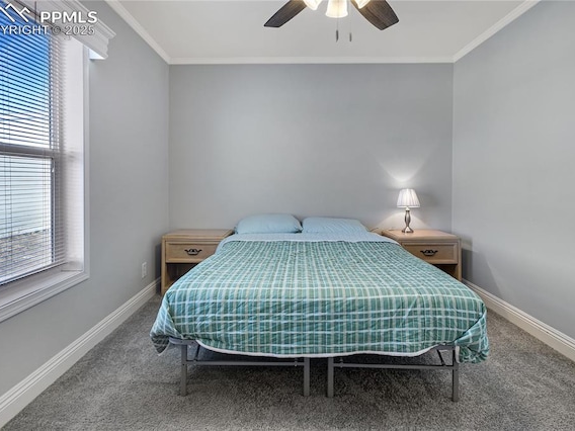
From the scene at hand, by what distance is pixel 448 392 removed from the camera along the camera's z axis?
1558 millimetres

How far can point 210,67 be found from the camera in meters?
3.29

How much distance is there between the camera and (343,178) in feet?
10.9

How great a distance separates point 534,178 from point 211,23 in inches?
115

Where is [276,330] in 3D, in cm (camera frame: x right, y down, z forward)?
(-5, 55, 141)

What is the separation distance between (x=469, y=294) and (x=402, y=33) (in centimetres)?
245

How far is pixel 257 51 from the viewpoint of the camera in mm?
3071

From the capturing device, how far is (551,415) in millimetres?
1390

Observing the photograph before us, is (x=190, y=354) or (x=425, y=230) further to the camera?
(x=425, y=230)

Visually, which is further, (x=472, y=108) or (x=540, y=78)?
(x=472, y=108)

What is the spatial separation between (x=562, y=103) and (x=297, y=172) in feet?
7.41

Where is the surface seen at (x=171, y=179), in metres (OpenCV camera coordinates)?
(-1.32, -0.41, 3.38)

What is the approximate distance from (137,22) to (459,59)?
10.4ft

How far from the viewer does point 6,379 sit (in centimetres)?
142

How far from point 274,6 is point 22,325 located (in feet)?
8.69

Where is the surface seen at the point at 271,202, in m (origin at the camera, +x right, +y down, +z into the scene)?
(-0.17, -0.15, 3.35)

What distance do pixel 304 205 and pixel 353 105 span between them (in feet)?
4.13

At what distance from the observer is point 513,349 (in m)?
1.98

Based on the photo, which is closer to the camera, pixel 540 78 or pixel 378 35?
pixel 540 78

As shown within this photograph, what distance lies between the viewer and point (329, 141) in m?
3.31

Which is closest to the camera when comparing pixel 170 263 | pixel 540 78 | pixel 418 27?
pixel 540 78

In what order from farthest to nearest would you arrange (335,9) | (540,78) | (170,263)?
(170,263) > (540,78) > (335,9)

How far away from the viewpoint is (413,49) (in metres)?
3.00
